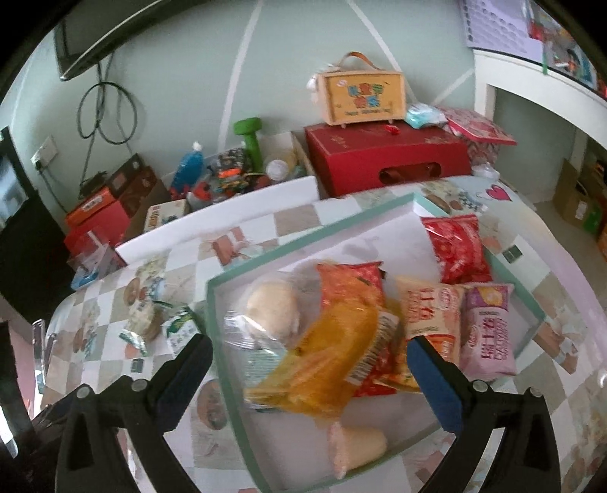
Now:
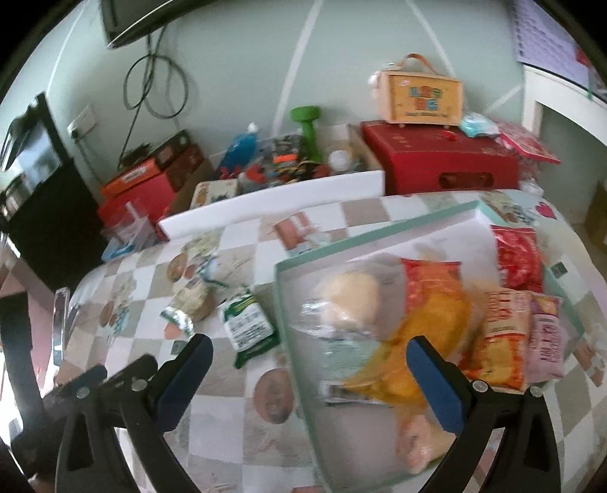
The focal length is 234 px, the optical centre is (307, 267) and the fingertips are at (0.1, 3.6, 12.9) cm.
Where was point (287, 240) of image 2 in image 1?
[223, 256]
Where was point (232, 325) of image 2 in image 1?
[173, 341]
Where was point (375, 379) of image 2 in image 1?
[285, 388]
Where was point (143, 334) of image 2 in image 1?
[108, 356]
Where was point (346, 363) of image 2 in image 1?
[264, 371]
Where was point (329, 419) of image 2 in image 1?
[259, 425]
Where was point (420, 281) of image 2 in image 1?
[334, 287]
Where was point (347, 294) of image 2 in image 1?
[263, 305]
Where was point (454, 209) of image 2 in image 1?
[386, 206]
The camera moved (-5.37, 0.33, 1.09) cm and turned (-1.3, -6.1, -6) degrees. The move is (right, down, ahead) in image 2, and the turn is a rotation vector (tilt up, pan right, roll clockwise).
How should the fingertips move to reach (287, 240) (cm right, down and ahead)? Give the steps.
Match in image 1: (223, 256)
Lens distortion: too large to triangulate
Estimated depth ≈ 30.8 cm
Right of the camera = (x - centre x) · depth / focal length = (287 - 307) · 30.8 / 234 = -2.6 cm
Down from the camera = (y - centre y) · depth / focal length = (240 - 267) · 30.8 / 234 = -3.6 cm
Offset = (right, down, depth) - fingertips = (-2.6, -3.6, 30.8) - (0.1, 3.6, 12.9) = (-2.7, -7.2, 17.9) cm
Between the fingers? no
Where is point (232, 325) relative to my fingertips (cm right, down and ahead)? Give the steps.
Match in image 1: (173, 341)
Lens distortion: too large to triangulate
Estimated depth ≈ 21.6 cm
Right of the camera ≈ -7.3 cm
Down from the camera ≈ 5.7 cm
Offset = (right, down, depth) - fingertips = (-7.3, 5.7, 21.6) - (0.1, 3.6, 12.9) = (-7.4, 2.1, 8.7) cm
Between the fingers? no
